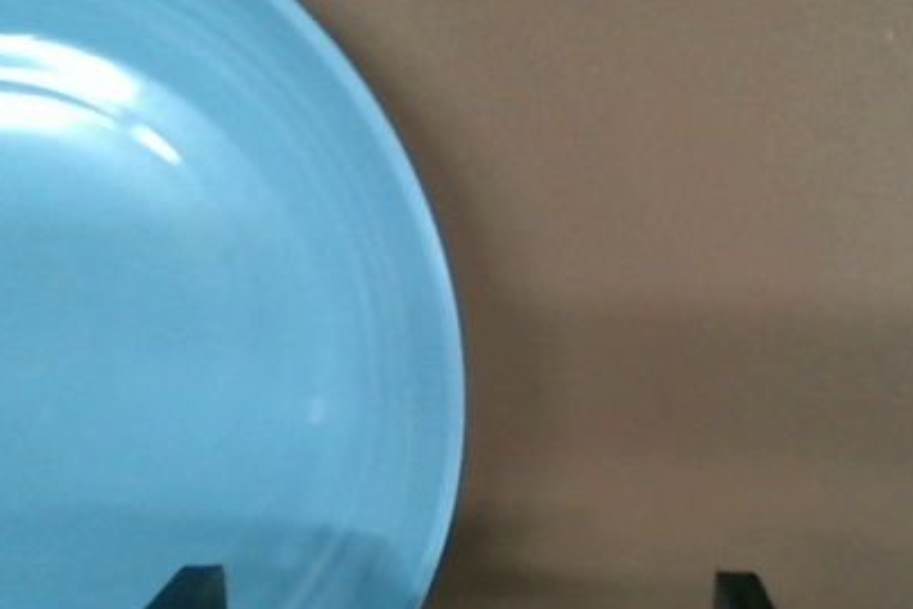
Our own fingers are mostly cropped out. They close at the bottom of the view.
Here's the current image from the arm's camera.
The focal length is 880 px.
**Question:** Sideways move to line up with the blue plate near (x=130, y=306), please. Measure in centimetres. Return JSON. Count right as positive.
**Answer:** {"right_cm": -7.2}

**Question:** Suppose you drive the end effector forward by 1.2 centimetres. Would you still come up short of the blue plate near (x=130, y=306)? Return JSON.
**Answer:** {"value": true}

